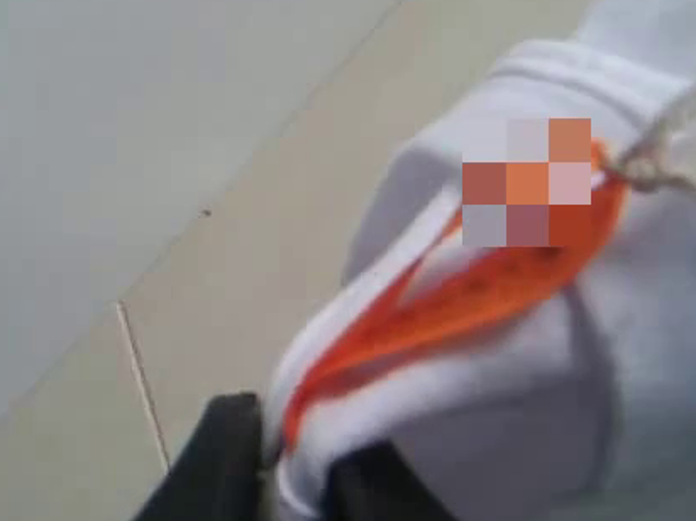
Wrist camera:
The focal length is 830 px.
Give me the depth of point (154,53). Report lengths in centimetres. No need to be exact.
About 54 cm.
How far does the camera sit from point (134,369), in centimetres? No need to be exact.
69 cm, roughly.
How do point (60,491) and point (398,38) compare, which is closer to the camera?
Point (398,38), it seems.
How far is point (258,34) from where the picture was taken, in centimetres? No need to be exact.
That's 57 cm.
Checking: how far is point (151,449) from my camera right now, in centimetres? No need to be exact.
Approximately 65 cm.
